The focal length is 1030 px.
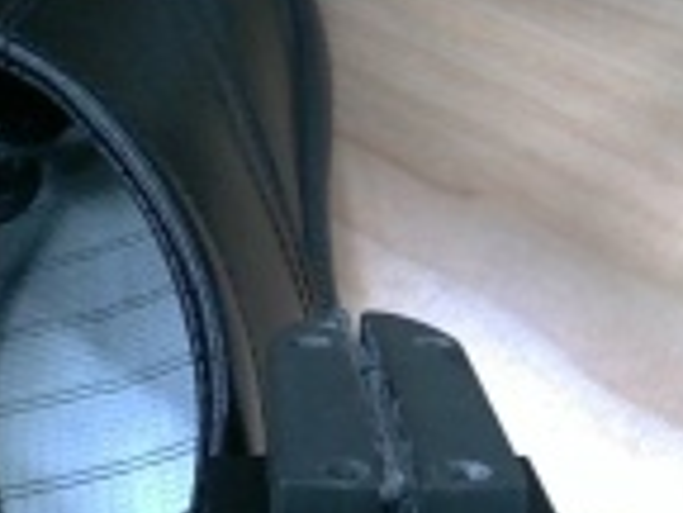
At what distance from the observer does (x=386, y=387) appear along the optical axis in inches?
3.76

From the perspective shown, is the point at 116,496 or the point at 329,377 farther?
the point at 116,496

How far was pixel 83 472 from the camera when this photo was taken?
0.637ft

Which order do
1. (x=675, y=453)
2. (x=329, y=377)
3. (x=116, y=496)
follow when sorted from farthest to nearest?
(x=116, y=496) > (x=675, y=453) > (x=329, y=377)

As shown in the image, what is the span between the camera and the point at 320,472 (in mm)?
80

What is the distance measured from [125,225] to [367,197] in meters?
0.050

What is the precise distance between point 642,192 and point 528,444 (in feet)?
0.165

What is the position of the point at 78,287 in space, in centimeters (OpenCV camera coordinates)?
(-5.4, 0.7, 21.0)

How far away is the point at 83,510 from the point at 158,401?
0.99 inches

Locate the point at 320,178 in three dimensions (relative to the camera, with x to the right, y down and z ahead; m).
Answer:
(-0.004, -0.015, 0.201)

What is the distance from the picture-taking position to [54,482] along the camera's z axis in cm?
19.5

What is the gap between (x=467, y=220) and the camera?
0.194 meters

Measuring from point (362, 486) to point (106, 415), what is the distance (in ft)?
0.423

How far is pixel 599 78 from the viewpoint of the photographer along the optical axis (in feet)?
0.660

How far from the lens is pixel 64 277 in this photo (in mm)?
212

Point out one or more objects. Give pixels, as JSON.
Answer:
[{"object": "shoe", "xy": [54, 40]}]

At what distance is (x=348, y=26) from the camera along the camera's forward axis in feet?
0.729

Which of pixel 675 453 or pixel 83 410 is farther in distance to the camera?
pixel 83 410
